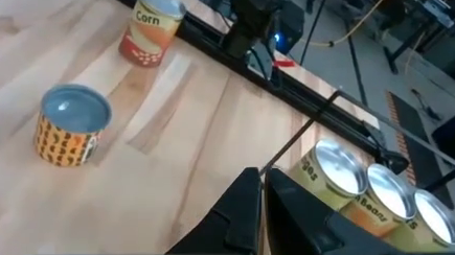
If a loop walks image rows from top to bottom, which of the small can seen at 74,115 or the short can seen at 327,171 does it hit first?
A) the short can
B) the small can
B
Which direction of camera yaw, left or right, would take the short can seen at 327,171 farther from the middle of the image?
A) left
B) right
A
If you removed whichever of the small can seen at 74,115 or the short can seen at 327,171 is further right in the image, which would remain?
A) the short can
B) the small can
B
